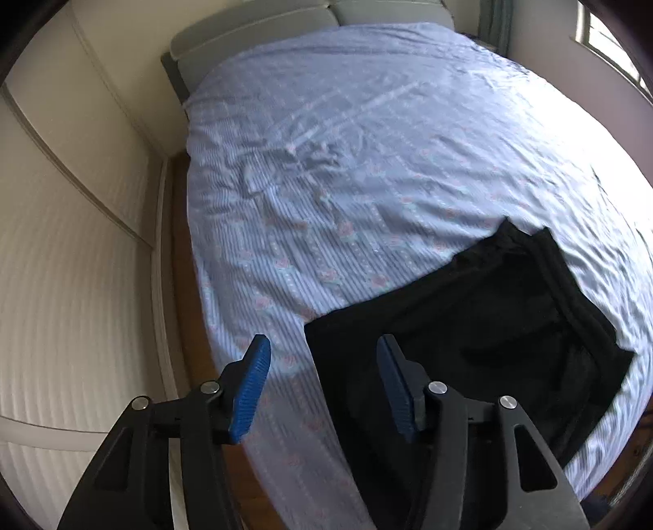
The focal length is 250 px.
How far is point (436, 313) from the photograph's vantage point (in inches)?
7.82

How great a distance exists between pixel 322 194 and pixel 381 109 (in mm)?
301

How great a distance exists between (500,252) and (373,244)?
0.551ft

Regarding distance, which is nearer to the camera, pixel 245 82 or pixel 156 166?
pixel 245 82

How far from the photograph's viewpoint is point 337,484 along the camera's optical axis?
21.1 cm

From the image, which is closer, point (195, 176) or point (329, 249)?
point (329, 249)

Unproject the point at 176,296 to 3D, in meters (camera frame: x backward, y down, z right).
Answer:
(-0.998, 0.089, -0.677)

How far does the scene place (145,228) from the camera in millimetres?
1050

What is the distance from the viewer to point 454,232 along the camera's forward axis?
0.317 meters

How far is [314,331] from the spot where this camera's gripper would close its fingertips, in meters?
0.080

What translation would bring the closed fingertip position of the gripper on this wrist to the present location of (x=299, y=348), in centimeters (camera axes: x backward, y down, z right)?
(-16.0, 5.0, -3.0)

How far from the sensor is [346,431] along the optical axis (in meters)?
0.175

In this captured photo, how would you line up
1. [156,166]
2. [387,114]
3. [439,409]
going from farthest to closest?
1. [156,166]
2. [387,114]
3. [439,409]

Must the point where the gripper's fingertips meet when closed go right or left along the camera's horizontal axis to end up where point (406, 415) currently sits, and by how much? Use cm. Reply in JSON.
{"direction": "right", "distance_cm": 2.7}

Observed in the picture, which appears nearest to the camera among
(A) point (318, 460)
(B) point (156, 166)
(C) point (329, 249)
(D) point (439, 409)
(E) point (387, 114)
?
(D) point (439, 409)

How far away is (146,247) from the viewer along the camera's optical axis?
1.014 meters

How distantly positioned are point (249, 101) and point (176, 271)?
83.4 cm

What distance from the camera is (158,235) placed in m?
1.097

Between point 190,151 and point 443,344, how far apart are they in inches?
29.44

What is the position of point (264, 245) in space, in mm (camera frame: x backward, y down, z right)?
(-368, -48, -91)

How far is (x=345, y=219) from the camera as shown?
356 millimetres

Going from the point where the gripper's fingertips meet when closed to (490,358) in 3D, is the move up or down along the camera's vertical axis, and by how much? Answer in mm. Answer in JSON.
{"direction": "down", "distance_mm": 36}

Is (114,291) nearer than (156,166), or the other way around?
(114,291)

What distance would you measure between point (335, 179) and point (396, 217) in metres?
0.126

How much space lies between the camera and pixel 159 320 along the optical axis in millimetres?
863

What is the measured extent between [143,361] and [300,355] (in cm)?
79.6

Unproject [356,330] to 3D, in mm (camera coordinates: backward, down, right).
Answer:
(-205, 44, 26)
